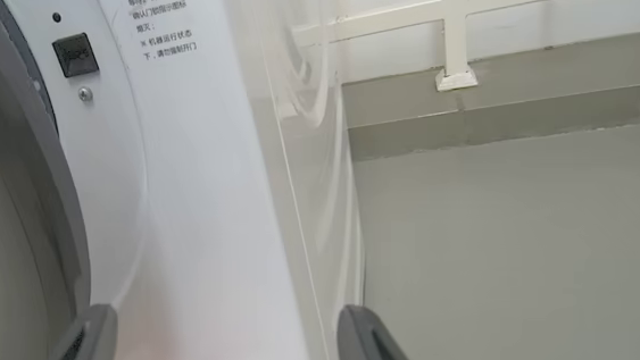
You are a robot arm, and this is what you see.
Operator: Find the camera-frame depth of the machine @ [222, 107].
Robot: From the viewpoint of this photo, the machine @ [222, 107] is 319 millimetres away.
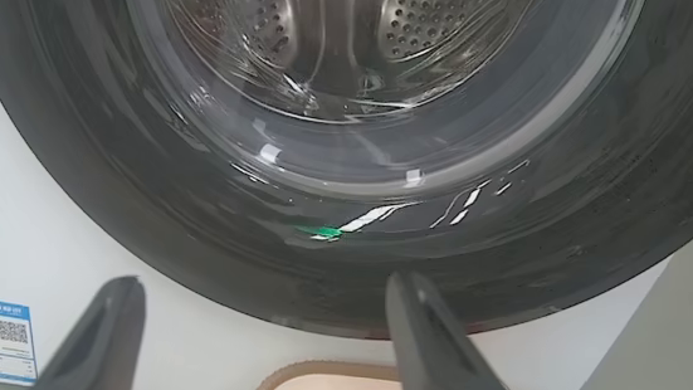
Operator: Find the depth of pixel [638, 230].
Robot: From the viewpoint of this photo, pixel [638, 230] is 438 millimetres away.
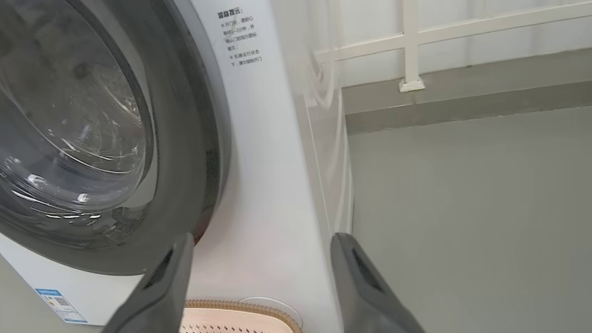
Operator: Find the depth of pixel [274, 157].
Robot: From the viewpoint of this photo, pixel [274, 157] is 388 millimetres away.
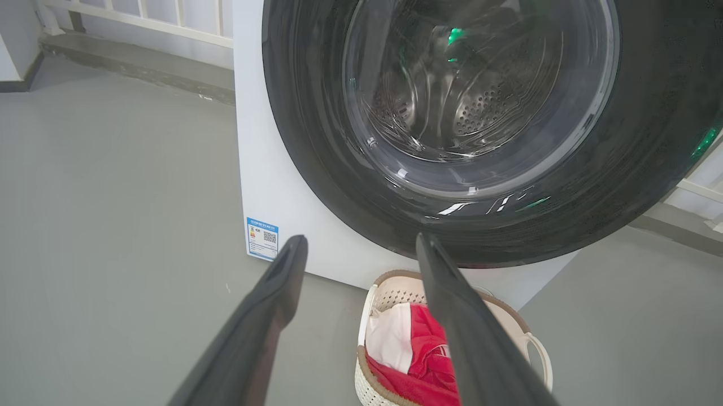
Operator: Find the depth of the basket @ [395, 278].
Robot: From the viewpoint of this photo, the basket @ [395, 278] is 557 millimetres away.
